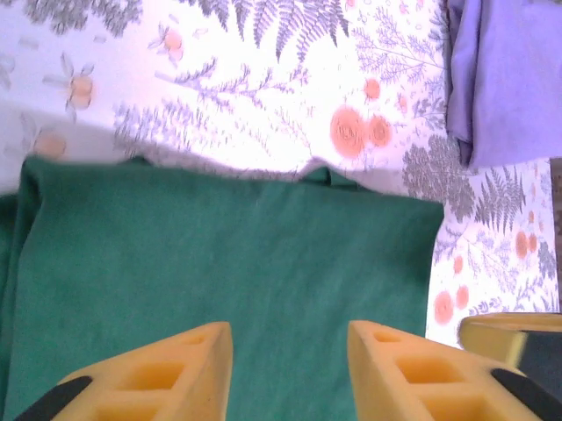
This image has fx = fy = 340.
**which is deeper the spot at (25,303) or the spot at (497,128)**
the spot at (497,128)

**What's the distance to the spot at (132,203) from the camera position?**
6.7 inches

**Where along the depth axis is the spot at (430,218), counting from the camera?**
11.5 inches

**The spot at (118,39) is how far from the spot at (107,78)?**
1.0 inches

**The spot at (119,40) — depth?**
7.5 inches

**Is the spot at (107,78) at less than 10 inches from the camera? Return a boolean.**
true

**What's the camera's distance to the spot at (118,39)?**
7.5 inches

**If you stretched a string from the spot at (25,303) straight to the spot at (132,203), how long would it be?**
2.5 inches

